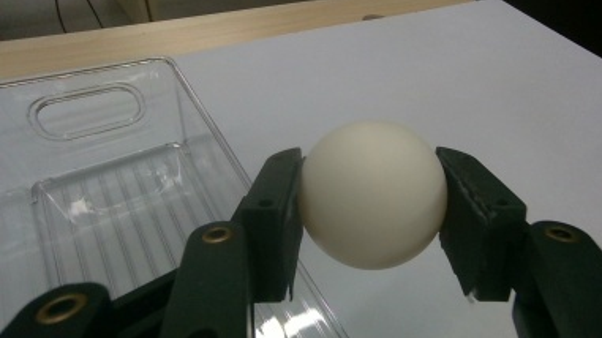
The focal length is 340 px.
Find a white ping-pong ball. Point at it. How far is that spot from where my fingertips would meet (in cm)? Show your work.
Where the fingertips would meet: pixel (364, 177), depth ≈ 11.4 cm
White ping-pong ball: pixel (373, 182), depth ≈ 7.0 cm
Ahead = object depth - fingertip depth = 7.0 - 11.4 = -4.4 cm
Right of the fingertips ≈ -0.2 cm
Down from the fingertips ≈ -0.2 cm
Total distance = √(ahead² + right² + down²) = √((-4.4)² + (-0.2)² + (-0.2)²) = 4.4 cm
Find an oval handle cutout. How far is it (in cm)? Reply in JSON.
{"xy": [75, 114], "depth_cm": 19.8}
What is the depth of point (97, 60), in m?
0.330
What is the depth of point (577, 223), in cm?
27.6
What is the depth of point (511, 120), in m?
0.352
